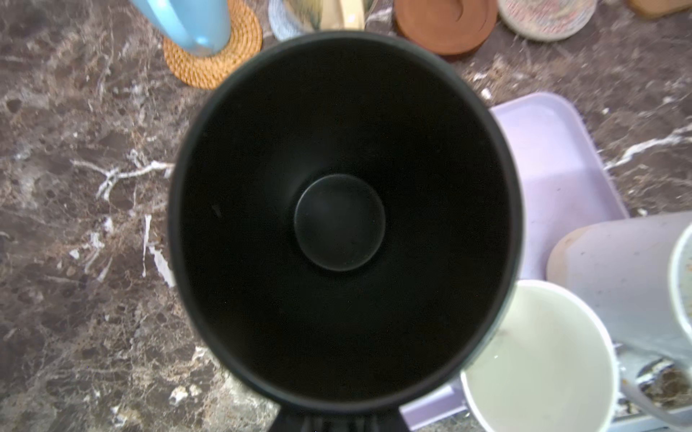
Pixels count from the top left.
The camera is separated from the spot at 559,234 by 22.8 centimeters.
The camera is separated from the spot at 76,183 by 24.6 centimeters.
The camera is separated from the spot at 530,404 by 15.7 centimeters.
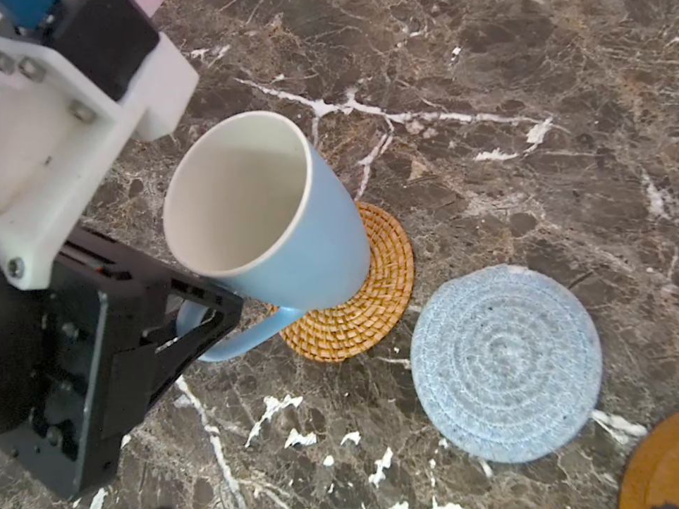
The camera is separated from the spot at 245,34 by 46.4 centimeters.
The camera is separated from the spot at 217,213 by 27.6 centimeters.
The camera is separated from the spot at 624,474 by 22.1 centimeters.
